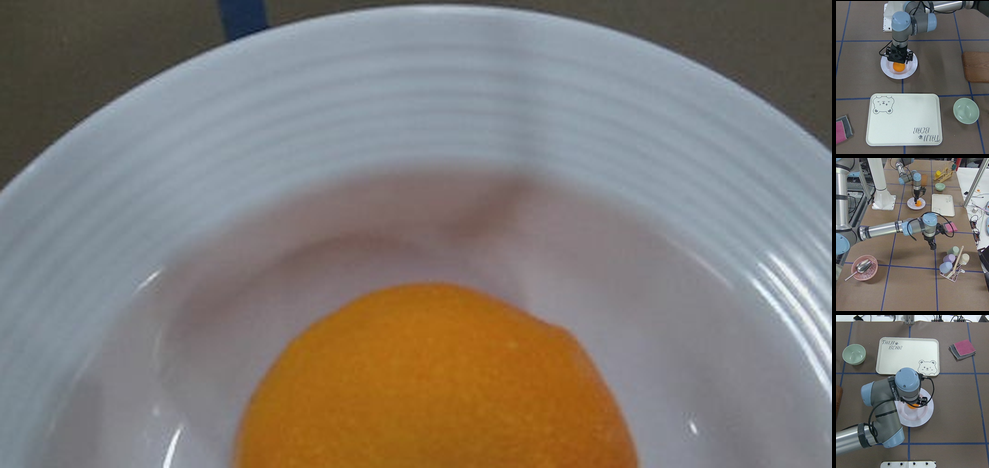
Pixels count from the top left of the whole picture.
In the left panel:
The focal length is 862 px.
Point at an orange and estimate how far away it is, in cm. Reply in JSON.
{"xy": [435, 432], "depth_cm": 14.5}
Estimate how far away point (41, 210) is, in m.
0.158
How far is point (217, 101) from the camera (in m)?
0.160
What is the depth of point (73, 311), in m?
0.162
